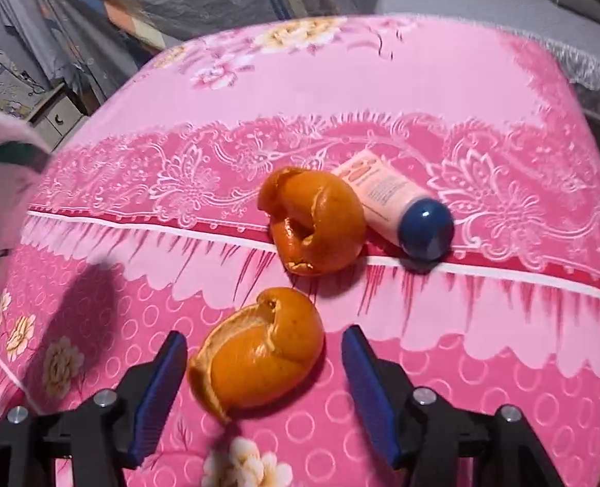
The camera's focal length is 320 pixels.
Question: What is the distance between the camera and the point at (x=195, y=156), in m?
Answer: 0.273 m

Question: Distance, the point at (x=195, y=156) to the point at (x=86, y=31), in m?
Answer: 1.937 m

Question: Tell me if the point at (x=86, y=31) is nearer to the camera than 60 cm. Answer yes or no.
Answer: No

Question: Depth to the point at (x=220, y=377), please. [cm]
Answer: 12.6 cm

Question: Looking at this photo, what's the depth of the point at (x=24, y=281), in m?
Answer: 0.250 m

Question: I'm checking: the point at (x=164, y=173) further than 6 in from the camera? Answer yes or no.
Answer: Yes

